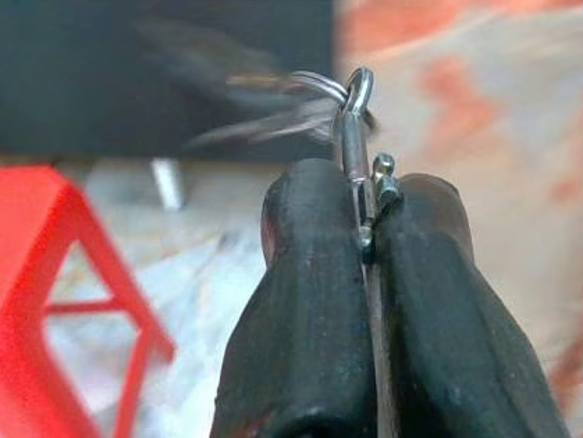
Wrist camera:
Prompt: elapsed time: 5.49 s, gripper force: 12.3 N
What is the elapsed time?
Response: The elapsed time is 5.49 s.

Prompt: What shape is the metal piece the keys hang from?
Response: It is a round ring.

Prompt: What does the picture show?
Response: A dark two-fingered gripper holds a metal clasp with a ring and blurry keys, with a red plastic stool off to the left.

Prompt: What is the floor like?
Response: Pale, marbled floor with reddish patches

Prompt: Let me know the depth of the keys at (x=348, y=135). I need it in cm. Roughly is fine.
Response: 12

